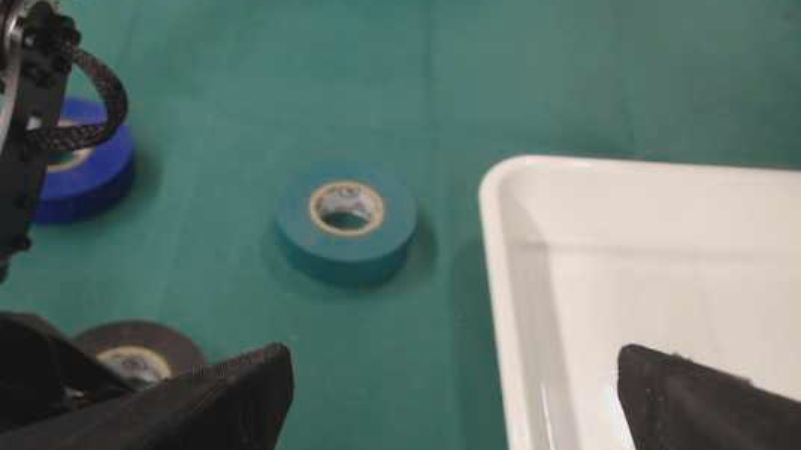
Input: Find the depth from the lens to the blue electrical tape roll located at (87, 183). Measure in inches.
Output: 17.9 inches
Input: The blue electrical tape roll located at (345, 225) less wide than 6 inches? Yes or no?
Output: yes
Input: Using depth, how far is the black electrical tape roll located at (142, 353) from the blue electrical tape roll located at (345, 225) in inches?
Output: 4.9 inches
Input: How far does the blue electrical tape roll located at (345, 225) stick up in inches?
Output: 0.7 inches
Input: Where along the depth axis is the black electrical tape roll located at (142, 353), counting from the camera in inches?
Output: 15.9 inches
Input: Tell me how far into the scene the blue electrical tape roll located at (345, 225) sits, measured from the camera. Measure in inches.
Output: 19.0 inches
